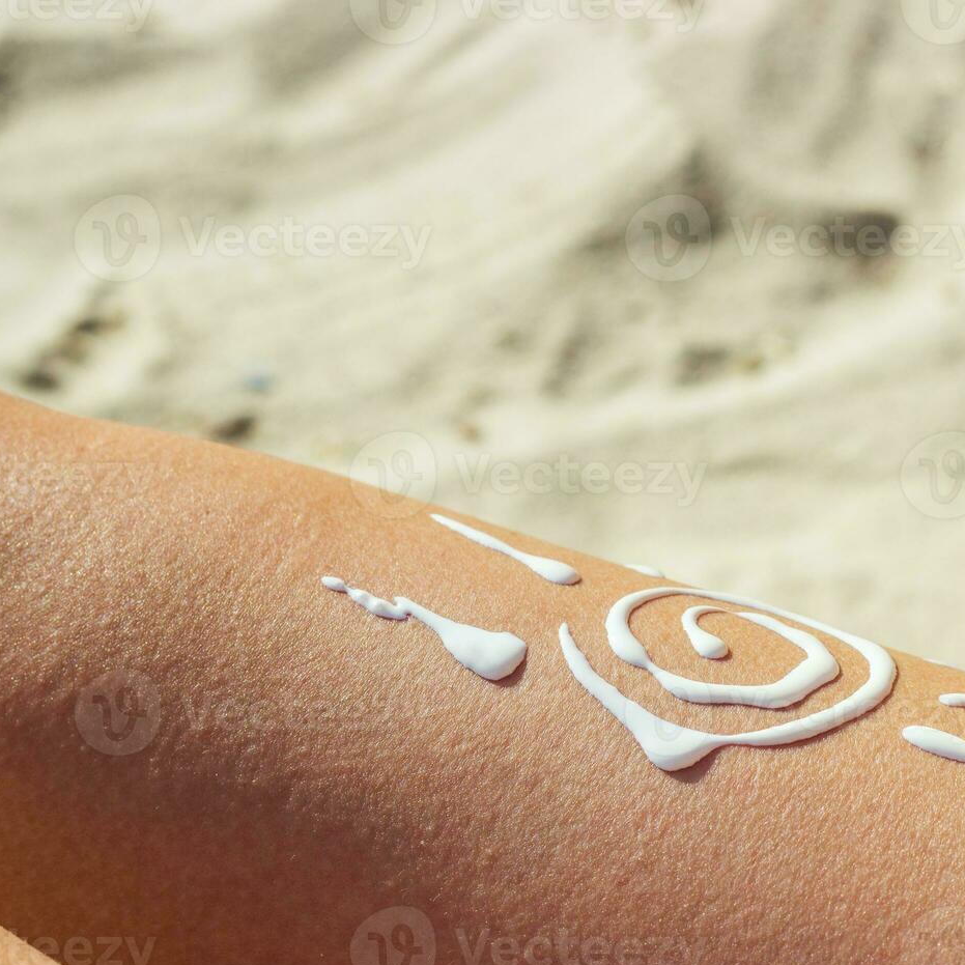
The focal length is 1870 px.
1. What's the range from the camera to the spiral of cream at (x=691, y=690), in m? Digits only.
0.406
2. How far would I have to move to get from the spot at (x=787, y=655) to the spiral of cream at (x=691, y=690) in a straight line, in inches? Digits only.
1.1
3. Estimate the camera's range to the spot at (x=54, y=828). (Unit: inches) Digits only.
15.2
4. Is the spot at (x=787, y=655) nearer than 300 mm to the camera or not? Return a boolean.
false
